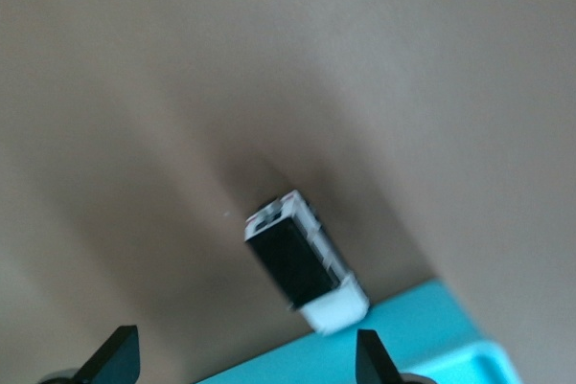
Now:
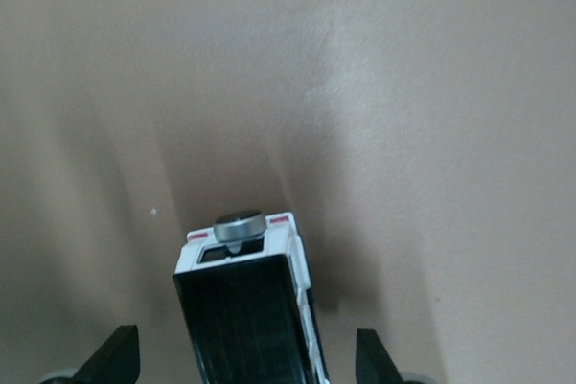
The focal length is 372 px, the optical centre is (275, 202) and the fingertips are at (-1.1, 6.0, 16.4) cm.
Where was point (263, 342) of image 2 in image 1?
[295, 261]
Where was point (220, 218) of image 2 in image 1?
[260, 207]
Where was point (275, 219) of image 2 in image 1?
[287, 198]
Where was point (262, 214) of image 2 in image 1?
[279, 197]
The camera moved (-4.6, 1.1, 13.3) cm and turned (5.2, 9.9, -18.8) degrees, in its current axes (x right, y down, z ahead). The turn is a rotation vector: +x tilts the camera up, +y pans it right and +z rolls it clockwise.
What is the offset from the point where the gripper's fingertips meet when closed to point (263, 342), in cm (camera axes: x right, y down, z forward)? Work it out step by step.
Match in image 1: (295, 261)
Lens distortion: small
Without the rotation = (295, 261) rotated by (-5.2, -9.9, 18.8) degrees = (205, 289)
Parallax in x = 205 - 263 = -58 px
Pixels from centre = 205 - 275 = -70 px
Depth = (focal length * move right - pixels from centre * move ahead) / parallax = (372 * (-4.6) - (-70) * 13.3) / (-58) = (-1711.2 - (-931)) / (-58) = -780.2 / (-58) = 13.5 cm
Right of the camera = (x - centre x) * depth / focal length = (263 - 275) * 13.5 / 372 = -0.4 cm
Down from the camera = (y - centre y) * depth / focal length = (342 - 202) * 13.5 / 372 = 5.1 cm
From the fingertips = (right, down, depth) - fingertips = (-0.4, 5.1, 13.5) - (-1.1, 6.0, 16.4) = (0.7, -0.9, -2.9) cm
Is that point where the fingertips would close? maybe
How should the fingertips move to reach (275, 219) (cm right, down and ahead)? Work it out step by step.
Match in image 1: (287, 198)
Lens distortion: small
Without the rotation = (287, 198) rotated by (-5.2, -9.9, 18.8) degrees = (219, 225)
Parallax in x = 219 - 275 = -56 px
Pixels from centre = 219 - 275 = -56 px
Depth = (focal length * move right - pixels from centre * move ahead) / parallax = (372 * (-4.6) - (-56) * 13.3) / (-56) = (-1711.2 - (-744.8)) / (-56) = -966.4 / (-56) = 17.3 cm
Right of the camera = (x - centre x) * depth / focal length = (275 - 275) * 17.3 / 372 = 0.0 cm
Down from the camera = (y - centre y) * depth / focal length = (219 - 202) * 17.3 / 372 = 0.8 cm
From the fingertips = (right, down, depth) - fingertips = (0.0, 0.8, 17.3) - (-1.1, 6.0, 16.4) = (1.1, -5.2, 0.9) cm
Is that point where the fingertips would close? no
